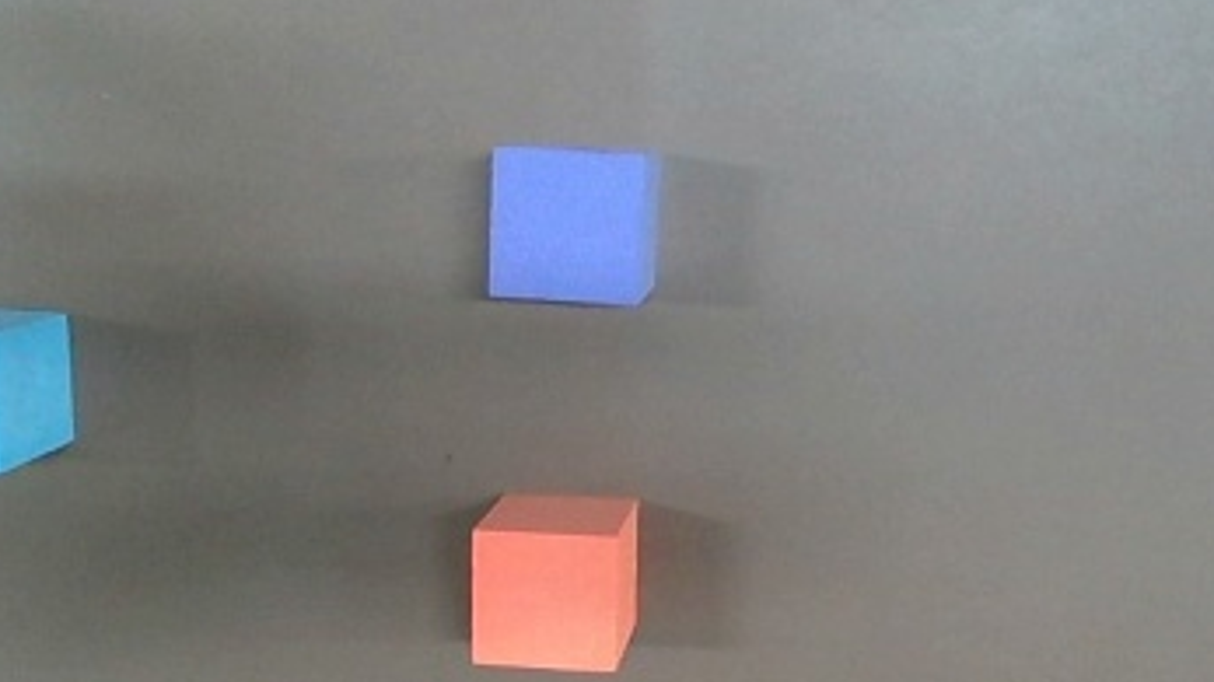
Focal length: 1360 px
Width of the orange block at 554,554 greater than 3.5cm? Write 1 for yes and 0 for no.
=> 1
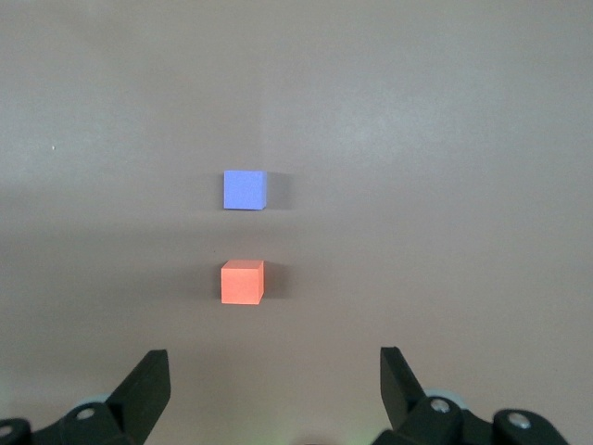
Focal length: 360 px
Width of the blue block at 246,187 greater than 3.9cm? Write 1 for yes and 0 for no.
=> 1
